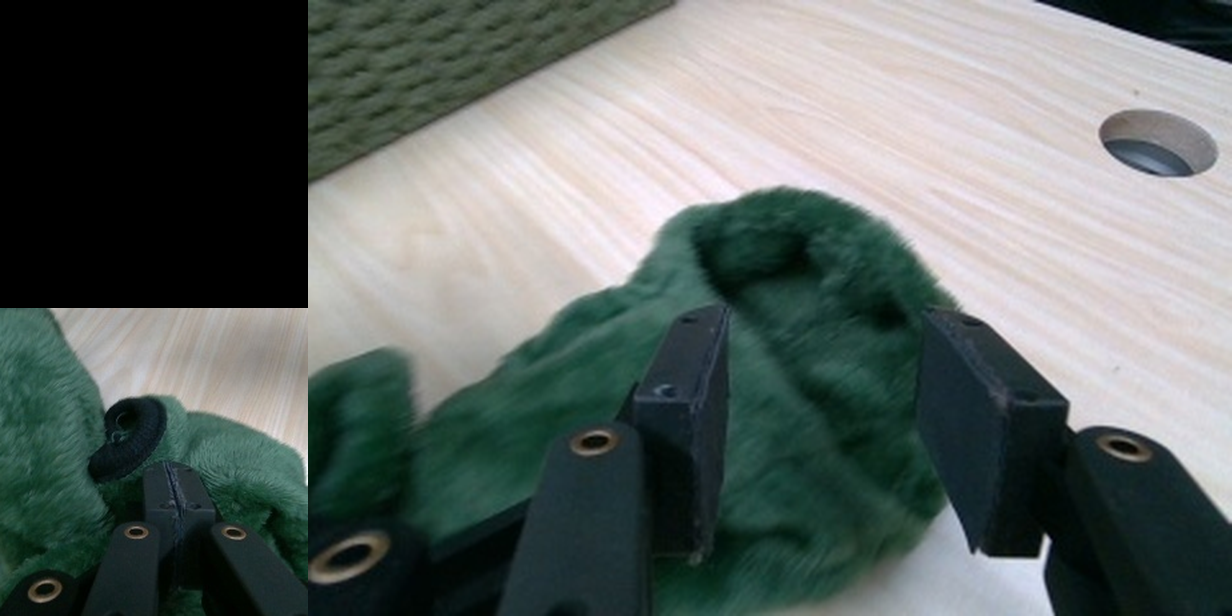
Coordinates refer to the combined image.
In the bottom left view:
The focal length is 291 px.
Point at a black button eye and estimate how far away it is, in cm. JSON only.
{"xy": [130, 438], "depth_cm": 9.7}
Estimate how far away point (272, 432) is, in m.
0.17
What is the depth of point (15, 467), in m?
0.09
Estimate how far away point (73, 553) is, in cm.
7.9
